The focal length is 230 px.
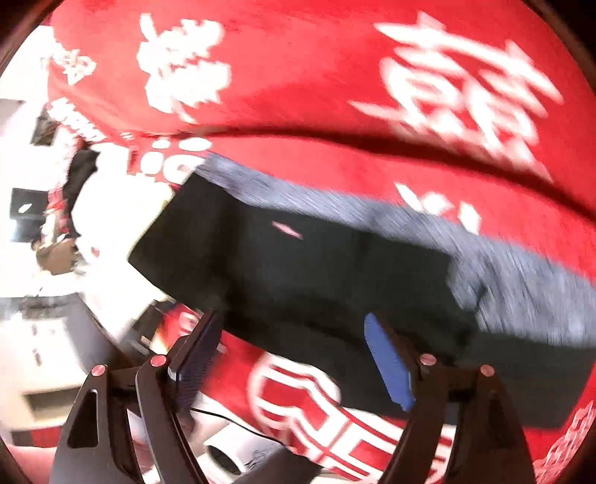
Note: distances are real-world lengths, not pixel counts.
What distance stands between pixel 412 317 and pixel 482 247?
0.093m

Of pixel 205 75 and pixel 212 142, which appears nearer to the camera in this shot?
pixel 205 75

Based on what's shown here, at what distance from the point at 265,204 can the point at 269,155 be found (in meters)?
0.089

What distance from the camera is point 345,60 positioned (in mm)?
134

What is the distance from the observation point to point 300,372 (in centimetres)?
26.3

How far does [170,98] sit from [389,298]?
0.389m

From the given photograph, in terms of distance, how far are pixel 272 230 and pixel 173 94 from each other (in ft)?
0.831

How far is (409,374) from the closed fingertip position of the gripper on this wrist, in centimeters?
7.6

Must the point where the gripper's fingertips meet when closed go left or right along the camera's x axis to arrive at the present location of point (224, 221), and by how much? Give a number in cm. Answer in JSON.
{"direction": "left", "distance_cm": 8.6}

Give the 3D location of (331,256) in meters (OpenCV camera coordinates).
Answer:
(0.038, 0.004, 0.231)

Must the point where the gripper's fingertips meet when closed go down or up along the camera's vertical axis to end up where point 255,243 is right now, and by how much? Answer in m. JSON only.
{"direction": "up", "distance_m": 0.047}

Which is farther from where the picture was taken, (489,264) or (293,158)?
(293,158)

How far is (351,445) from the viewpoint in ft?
0.655

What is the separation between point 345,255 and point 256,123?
198mm

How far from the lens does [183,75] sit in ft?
0.664

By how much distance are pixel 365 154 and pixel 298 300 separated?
0.626 feet

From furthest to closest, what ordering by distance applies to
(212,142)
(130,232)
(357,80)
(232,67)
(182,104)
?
(130,232) → (212,142) → (182,104) → (232,67) → (357,80)

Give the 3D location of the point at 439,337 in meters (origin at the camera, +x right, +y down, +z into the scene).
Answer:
(0.134, 0.078, 0.169)

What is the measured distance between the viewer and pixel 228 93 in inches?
8.36

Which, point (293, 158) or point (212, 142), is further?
point (212, 142)

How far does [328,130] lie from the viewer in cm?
22.2

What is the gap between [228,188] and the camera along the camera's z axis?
11.23 inches

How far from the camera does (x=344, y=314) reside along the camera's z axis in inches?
8.68

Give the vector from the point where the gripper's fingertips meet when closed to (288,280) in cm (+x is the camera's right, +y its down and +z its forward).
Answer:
(-0.7, -0.7, 11.7)

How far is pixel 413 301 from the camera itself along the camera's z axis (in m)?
0.188

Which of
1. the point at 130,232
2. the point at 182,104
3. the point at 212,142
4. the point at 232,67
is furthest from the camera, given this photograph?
the point at 130,232

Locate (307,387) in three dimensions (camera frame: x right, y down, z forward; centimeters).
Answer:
(1.8, 17.4, 25.9)
